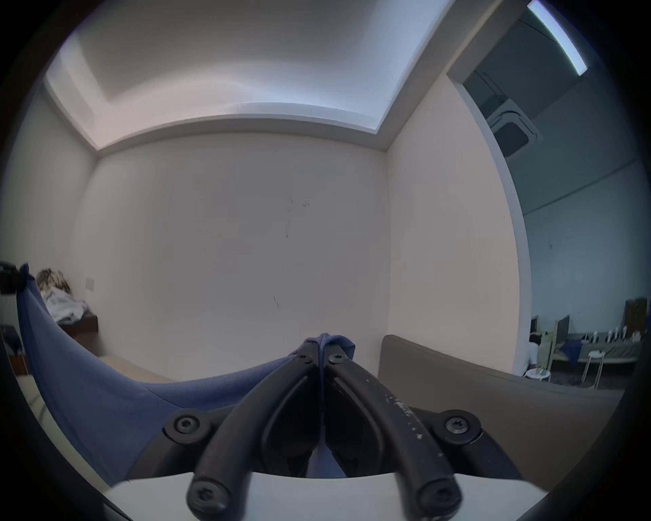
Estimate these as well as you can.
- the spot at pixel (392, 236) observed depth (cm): 124.7
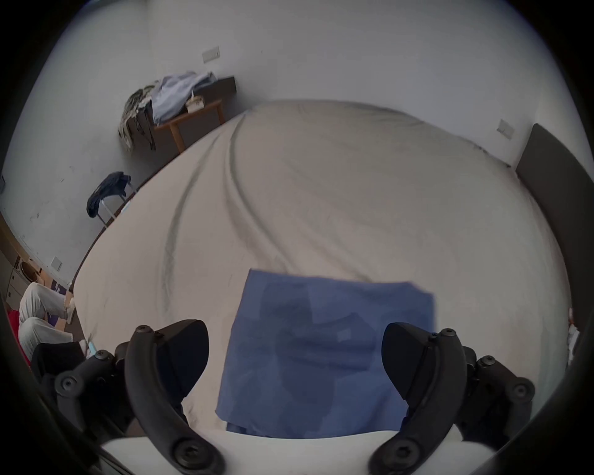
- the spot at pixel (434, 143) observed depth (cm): 54.2
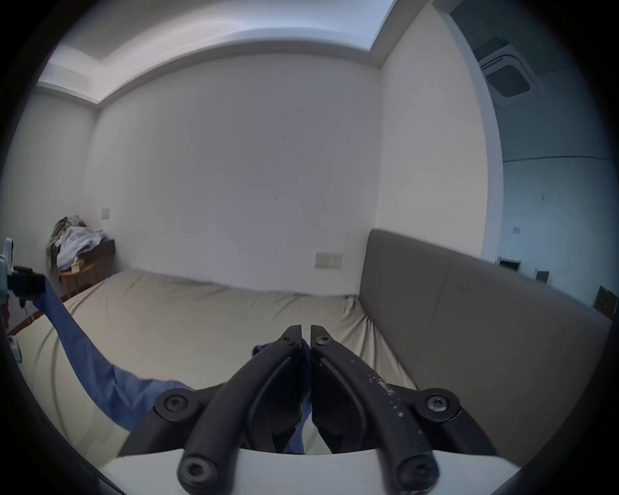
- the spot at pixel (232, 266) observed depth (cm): 119.5
